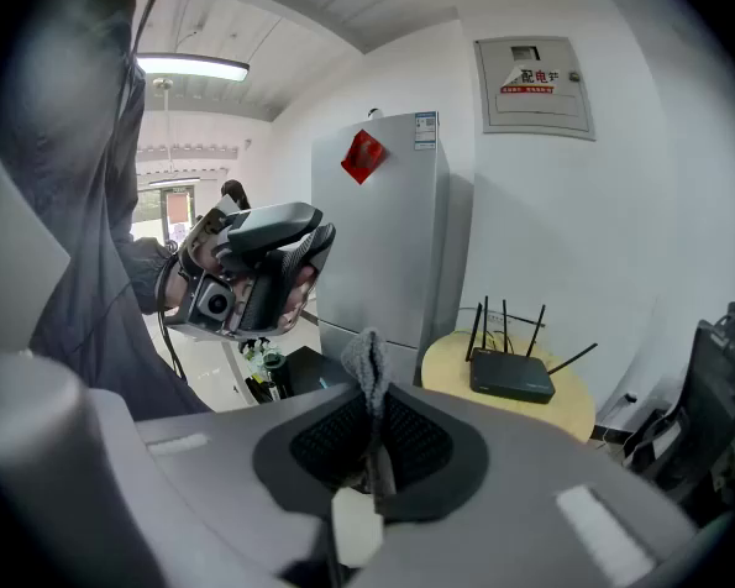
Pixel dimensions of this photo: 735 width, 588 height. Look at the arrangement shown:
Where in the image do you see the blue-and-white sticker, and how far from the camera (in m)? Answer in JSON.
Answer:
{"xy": [426, 130], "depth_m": 0.451}

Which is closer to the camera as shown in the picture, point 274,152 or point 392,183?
point 392,183

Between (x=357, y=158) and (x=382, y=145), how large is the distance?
0.10 metres

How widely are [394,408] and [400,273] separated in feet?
1.91

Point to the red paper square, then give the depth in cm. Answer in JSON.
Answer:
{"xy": [363, 156], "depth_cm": 55.7}

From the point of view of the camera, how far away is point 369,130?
532 millimetres

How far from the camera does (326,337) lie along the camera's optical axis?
94.0 cm

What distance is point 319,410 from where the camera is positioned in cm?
7.0

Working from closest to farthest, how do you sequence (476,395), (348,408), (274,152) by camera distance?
(348,408) < (476,395) < (274,152)

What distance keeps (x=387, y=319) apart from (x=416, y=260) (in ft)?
0.86

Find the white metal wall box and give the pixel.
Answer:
(558, 114)

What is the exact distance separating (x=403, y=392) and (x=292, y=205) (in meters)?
0.13

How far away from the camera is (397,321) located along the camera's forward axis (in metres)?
0.71

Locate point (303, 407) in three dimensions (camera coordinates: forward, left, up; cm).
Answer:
(7.2, 2.8, -4.9)

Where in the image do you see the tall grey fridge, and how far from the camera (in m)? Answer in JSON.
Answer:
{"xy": [382, 257], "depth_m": 0.661}

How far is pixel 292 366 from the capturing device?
2.840 ft

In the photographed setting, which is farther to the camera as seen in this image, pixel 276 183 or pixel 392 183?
pixel 276 183

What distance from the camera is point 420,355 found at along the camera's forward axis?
761 mm

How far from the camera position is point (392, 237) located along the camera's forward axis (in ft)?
2.04

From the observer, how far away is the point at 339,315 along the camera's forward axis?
0.85 m

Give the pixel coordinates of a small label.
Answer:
[528,78]

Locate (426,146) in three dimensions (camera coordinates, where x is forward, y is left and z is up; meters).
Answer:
(0.469, -0.181, 0.456)
